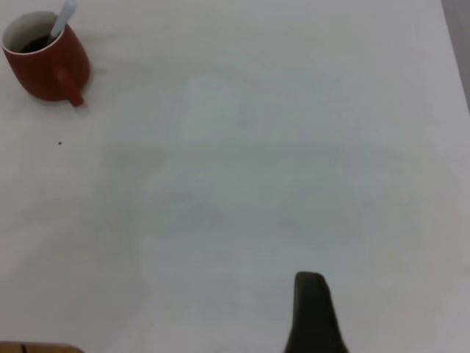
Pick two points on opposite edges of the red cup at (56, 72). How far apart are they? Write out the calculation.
True span ≈ 12.8 cm
Opposite edges: (22, 15), (76, 106)
Span in pixels = √((76 − 22)² + (106 − 15)²) = 106 px
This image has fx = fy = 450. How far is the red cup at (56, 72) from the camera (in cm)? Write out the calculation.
Distance = focal length × true span ÷ span in pixels = 450 × 12.8 ÷ 106 = 54.3 cm
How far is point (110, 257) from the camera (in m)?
0.50
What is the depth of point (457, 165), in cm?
54.1
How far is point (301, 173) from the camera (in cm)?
54.3
